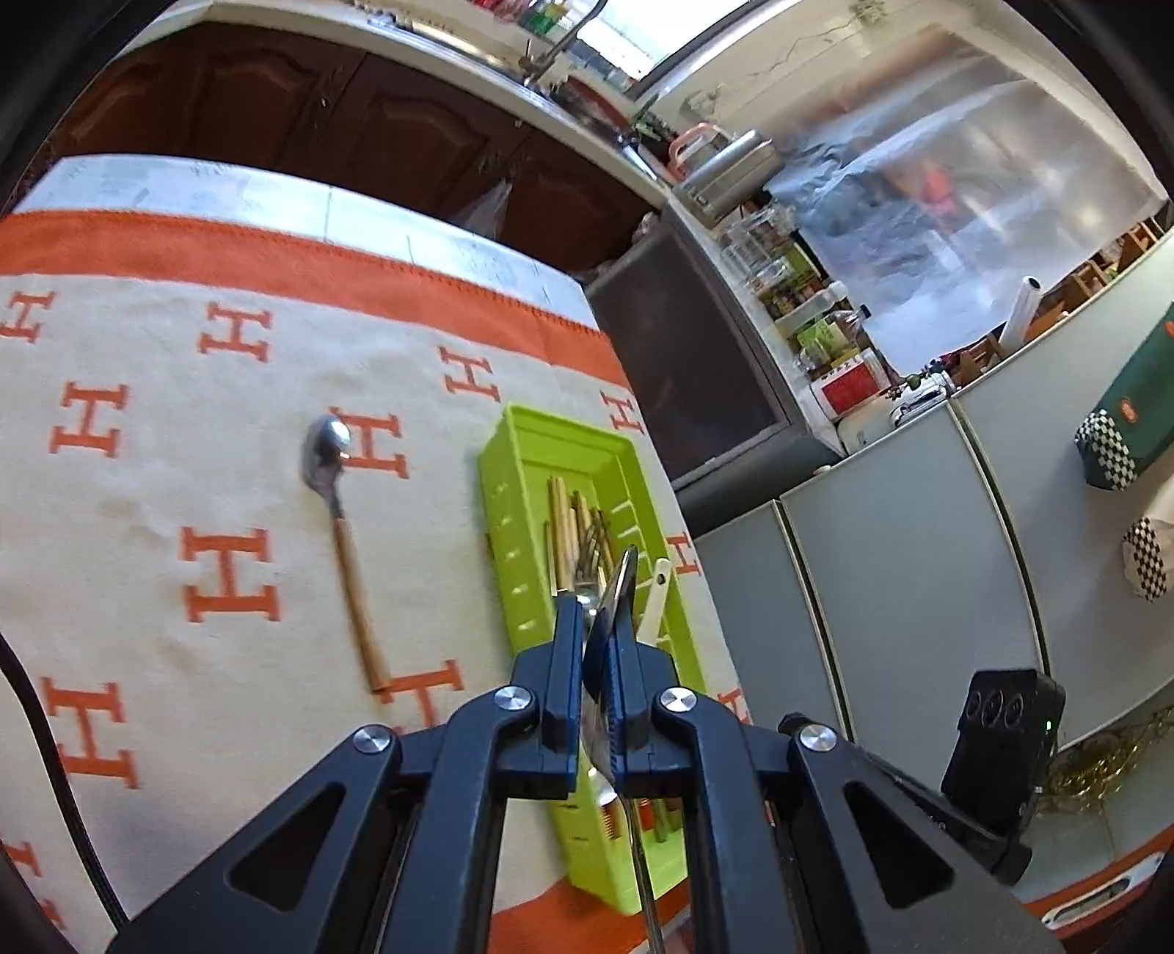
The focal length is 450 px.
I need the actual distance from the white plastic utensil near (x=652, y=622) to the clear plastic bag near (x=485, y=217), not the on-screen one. approx. 85.3 cm
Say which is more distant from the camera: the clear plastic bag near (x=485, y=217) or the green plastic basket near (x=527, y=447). the clear plastic bag
